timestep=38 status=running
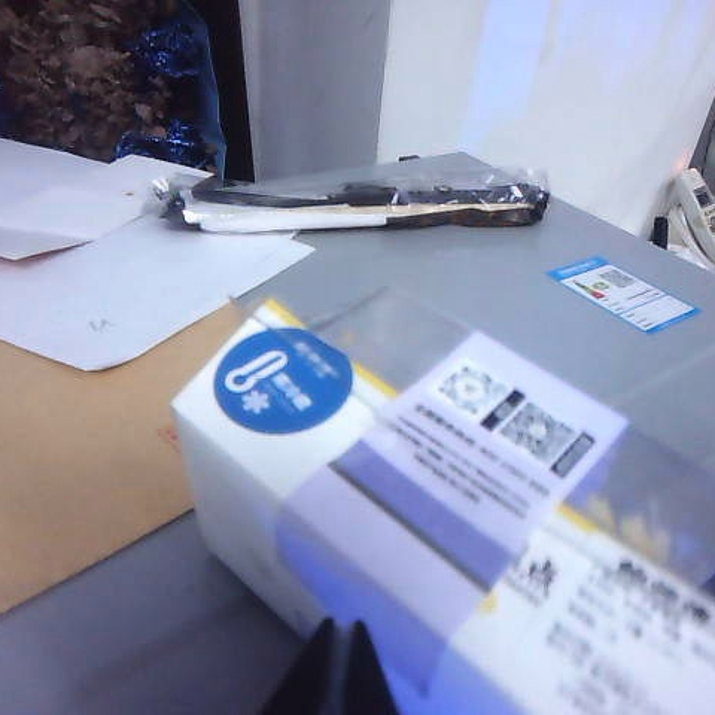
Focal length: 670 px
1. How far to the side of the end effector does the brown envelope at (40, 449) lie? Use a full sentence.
The side offset from the fingertips to the brown envelope at (40, 449) works out to 10.4 cm to the left.
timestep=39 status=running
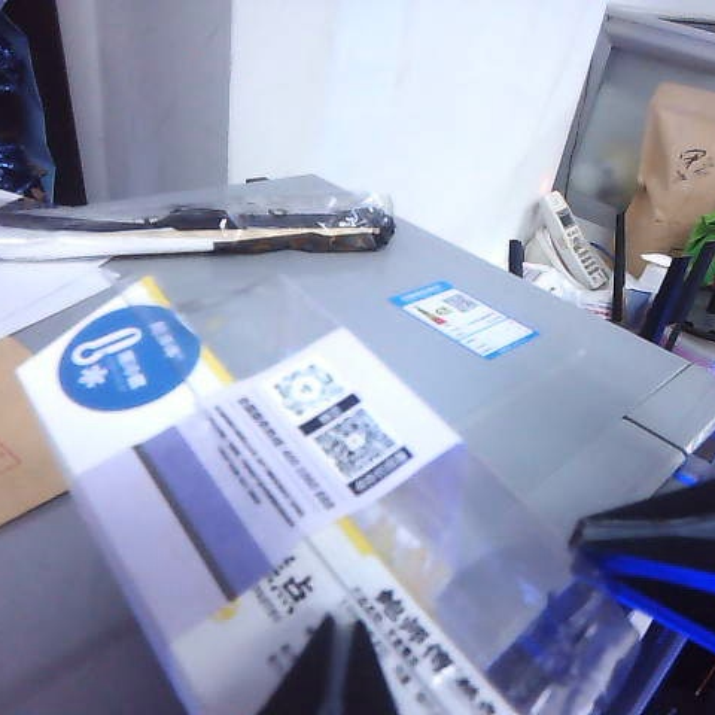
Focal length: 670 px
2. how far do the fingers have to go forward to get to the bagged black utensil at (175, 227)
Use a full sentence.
The forward offset of the bagged black utensil at (175, 227) from the gripper's fingertips along the gripper's pointing direction is 26.2 cm.
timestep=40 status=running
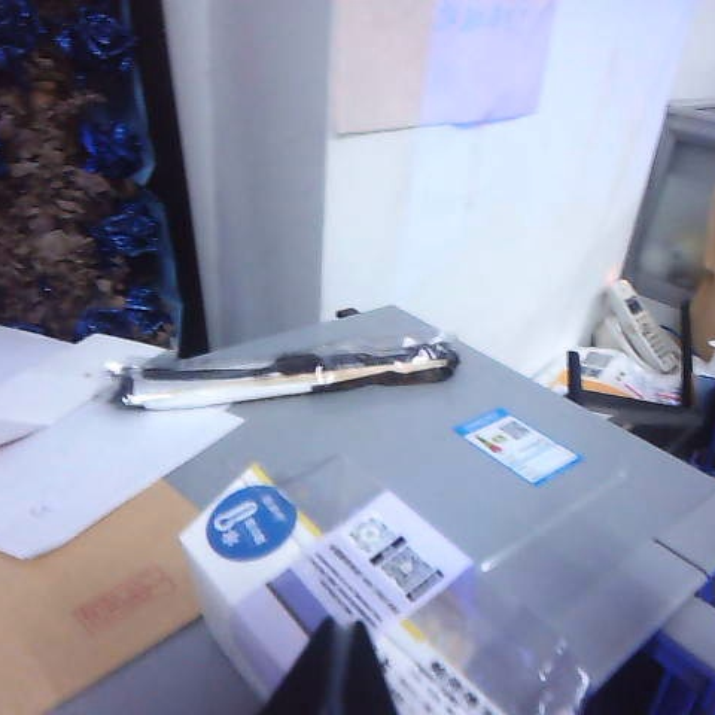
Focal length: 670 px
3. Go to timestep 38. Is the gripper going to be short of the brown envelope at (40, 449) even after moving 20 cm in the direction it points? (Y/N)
N
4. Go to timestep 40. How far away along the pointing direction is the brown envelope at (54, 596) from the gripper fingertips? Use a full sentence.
Ignoring sideways offset, the brown envelope at (54, 596) is ahead of the fingertips along the approach axis by 12.4 cm.
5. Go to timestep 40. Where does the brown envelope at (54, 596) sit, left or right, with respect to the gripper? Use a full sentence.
With the gripper as reference, the brown envelope at (54, 596) sits to the left.
